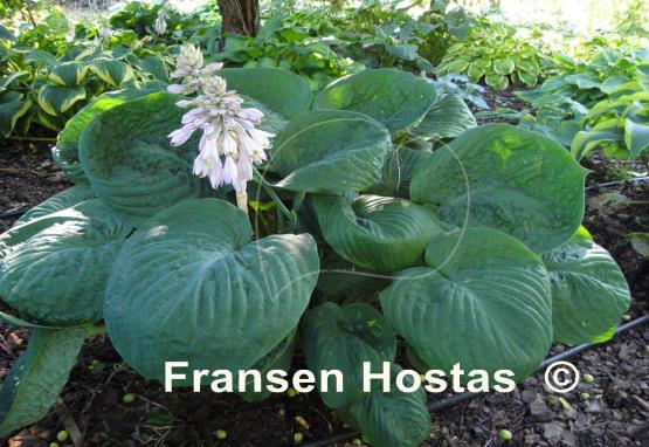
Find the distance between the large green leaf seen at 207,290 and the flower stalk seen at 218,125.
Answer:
0.22 metres
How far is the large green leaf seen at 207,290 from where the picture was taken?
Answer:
1.23 metres
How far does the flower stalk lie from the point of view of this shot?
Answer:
1.23 metres
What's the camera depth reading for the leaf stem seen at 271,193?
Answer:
1.40 metres
